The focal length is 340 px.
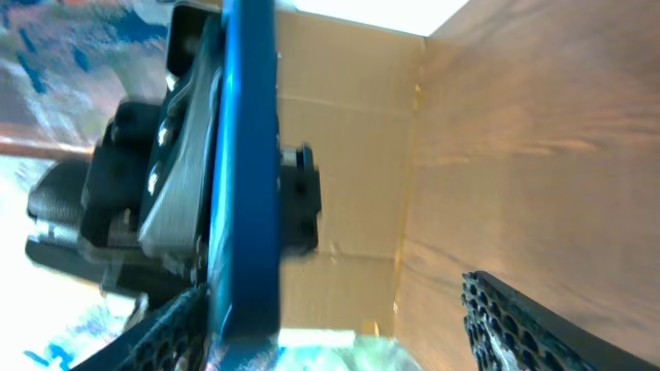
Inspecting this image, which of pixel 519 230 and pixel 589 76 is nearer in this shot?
pixel 589 76

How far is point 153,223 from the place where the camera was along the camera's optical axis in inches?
4.63

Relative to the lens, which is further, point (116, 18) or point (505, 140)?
point (116, 18)

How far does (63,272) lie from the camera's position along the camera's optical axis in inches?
8.10

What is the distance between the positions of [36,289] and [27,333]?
103mm

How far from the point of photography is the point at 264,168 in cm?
7.8

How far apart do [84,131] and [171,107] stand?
2.602 feet

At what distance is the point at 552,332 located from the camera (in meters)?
0.06

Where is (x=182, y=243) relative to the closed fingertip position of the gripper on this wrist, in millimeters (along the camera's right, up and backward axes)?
(-52, 13, -25)

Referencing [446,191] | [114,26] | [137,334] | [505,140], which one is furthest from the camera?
[114,26]

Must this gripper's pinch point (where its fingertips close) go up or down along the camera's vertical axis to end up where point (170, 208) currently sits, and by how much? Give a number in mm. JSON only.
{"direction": "up", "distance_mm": 26}

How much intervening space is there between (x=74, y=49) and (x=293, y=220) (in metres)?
0.87

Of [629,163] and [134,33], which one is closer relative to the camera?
[629,163]

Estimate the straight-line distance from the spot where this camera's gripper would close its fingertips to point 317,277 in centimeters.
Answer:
80.4

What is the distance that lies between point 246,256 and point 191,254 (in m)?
0.06

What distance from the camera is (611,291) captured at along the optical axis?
35.5cm

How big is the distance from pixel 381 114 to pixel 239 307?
0.84 m

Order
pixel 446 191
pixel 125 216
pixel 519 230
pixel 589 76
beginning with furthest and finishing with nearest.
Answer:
pixel 446 191
pixel 519 230
pixel 589 76
pixel 125 216

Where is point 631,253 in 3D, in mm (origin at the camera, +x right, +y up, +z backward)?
(312, -71, -339)

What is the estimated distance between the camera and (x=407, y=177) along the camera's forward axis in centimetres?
89.3

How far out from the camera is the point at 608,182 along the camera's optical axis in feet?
1.21

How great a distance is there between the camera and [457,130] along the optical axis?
0.69 m

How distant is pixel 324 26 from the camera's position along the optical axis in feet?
2.78

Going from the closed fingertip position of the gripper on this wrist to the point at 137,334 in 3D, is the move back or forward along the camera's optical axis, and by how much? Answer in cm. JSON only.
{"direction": "back", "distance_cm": 2.9}

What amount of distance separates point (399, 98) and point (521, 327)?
867mm

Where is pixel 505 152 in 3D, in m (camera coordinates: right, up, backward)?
(0.289, 0.051, -0.537)

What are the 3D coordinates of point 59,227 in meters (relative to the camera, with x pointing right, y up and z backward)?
(-0.155, -0.025, -0.192)
